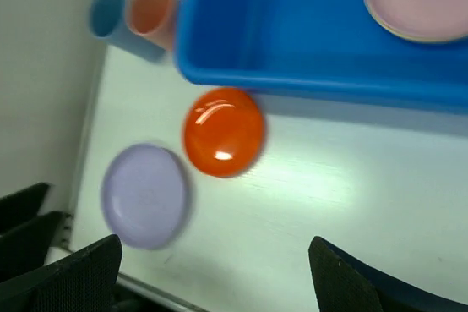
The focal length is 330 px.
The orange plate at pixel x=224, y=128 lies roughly 439 mm from the fingertips.
